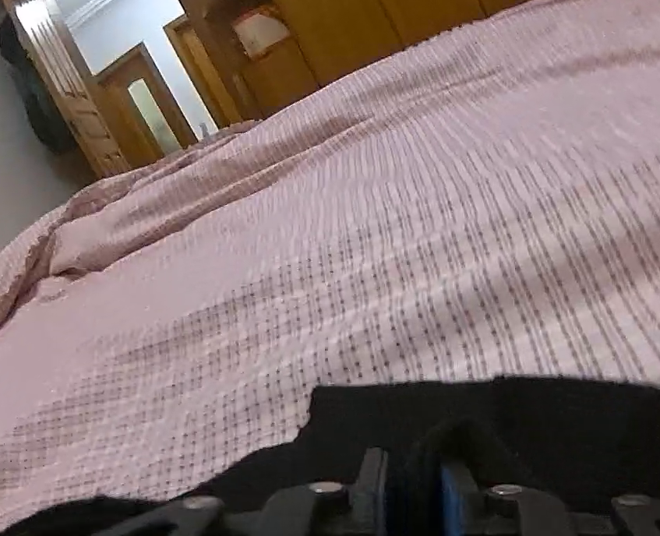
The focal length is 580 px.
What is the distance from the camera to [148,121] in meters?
3.237

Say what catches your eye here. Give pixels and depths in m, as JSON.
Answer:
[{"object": "open doorway", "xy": [123, 24], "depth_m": 3.261}]

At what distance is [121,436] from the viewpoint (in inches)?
12.20

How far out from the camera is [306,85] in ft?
8.807

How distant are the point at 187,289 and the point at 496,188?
26.9 cm

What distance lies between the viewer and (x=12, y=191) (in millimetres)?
2490

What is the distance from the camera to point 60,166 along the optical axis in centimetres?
290.7

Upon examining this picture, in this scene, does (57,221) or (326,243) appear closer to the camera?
(326,243)

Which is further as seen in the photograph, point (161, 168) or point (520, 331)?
point (161, 168)

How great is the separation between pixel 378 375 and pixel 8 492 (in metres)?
0.282

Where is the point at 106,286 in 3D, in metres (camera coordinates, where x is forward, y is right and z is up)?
(0.727, -0.297, -0.018)

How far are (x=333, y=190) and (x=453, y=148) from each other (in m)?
0.114

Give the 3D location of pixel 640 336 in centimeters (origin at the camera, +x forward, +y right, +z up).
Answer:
(17.1, 10.2, -2.1)

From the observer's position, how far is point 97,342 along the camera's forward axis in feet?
1.631

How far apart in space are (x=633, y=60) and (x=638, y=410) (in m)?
0.448

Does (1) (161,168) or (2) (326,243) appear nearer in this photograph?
(2) (326,243)

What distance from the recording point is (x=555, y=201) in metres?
0.266

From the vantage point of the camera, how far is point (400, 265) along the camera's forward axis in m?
0.299
